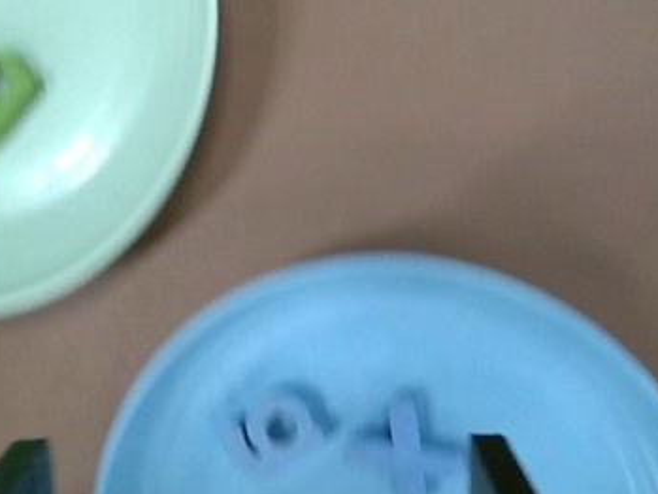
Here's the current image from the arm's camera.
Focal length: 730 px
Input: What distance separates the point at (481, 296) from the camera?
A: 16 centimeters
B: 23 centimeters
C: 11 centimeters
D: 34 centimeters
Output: B: 23 centimeters
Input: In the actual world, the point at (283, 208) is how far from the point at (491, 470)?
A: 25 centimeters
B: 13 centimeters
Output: B: 13 centimeters
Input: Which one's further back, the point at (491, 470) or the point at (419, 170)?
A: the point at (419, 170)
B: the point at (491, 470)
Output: A: the point at (419, 170)
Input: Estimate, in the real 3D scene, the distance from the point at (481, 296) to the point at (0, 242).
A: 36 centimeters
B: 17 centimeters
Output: B: 17 centimeters
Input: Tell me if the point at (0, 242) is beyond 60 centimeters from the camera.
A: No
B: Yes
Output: A: No
